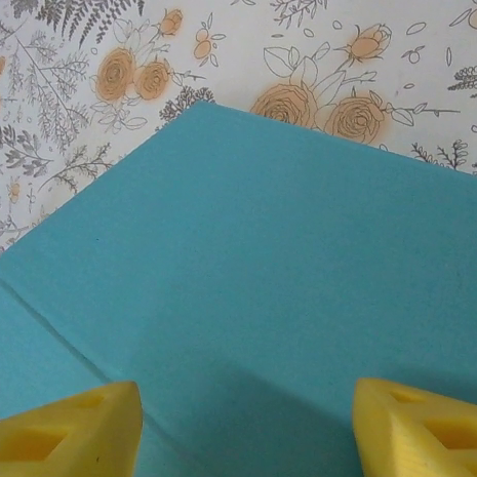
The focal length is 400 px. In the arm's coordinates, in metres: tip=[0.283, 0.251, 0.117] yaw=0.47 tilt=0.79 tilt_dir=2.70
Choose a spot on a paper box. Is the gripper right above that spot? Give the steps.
Paper box: at (255, 264)
Going straight down, the gripper lands at: (272, 389)
Gap right in the picture ≈ -0.014 m
Gap up in the picture ≈ 0.036 m
Picture right, in the arm's axes = (cos(yaw), sin(yaw)) = (cos(0.47), sin(0.47)) = (0.892, 0.453)
Picture up, in the arm's axes = (-sin(yaw), cos(yaw)) = (-0.453, 0.892)
Move = gap right · picture right + gap up · picture up = -0.014 · (0.892, 0.453) + 0.036 · (-0.453, 0.892) = (-0.029, 0.026) m
New position = tip + move = (0.283, 0.251) + (-0.029, 0.026) = (0.254, 0.277) m
Length of the move = √((-0.029)² + 0.026²) = 0.039 m
Lined up (within 0.02 m)? 0.039 ≥ 0.02, so no
